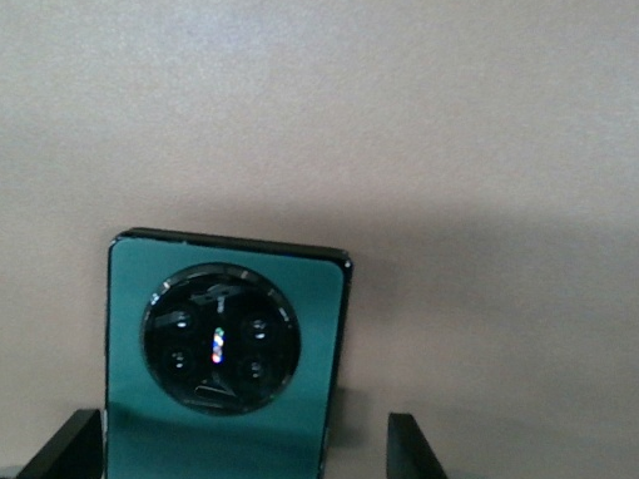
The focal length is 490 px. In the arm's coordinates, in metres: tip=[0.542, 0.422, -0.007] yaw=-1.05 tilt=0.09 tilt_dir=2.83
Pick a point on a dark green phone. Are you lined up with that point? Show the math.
Dark green phone: pixel (226, 324)
Where the gripper would land: (249, 424)
Gap right in the picture ≈ -0.003 m
Gap up in the picture ≈ 0.042 m
Picture right, in the arm's axes = (cos(yaw), sin(yaw)) = (cos(-1.05), sin(-1.05)) = (0.498, -0.867)
Picture up, in the arm's axes = (-sin(yaw), cos(yaw)) = (0.867, 0.498)
Move = gap right × picture right + gap up × picture up = -0.003 × (0.498, -0.867) + 0.042 × (0.867, 0.498) = (0.035, 0.024) m
Goal = tip + move = (0.542, 0.422) + (0.035, 0.024) = (0.577, 0.446) m
Length of the move = √(0.035² + 0.024²) = 0.042 m
Lined up (within 0.02 m)? 0.042 ≥ 0.02, so no
